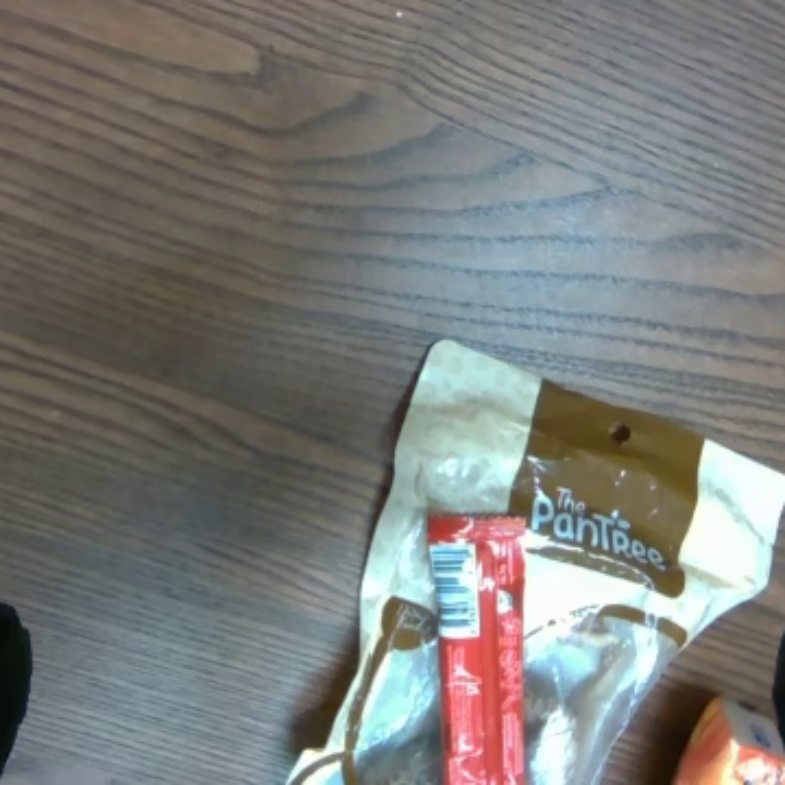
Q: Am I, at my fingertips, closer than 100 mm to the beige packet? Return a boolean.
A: False
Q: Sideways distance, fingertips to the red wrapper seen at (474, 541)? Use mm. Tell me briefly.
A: Should be 29 mm right.
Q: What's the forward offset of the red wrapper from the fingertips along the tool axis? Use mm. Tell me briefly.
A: 126 mm ahead.
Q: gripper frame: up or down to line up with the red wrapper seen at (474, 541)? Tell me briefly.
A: Move down.
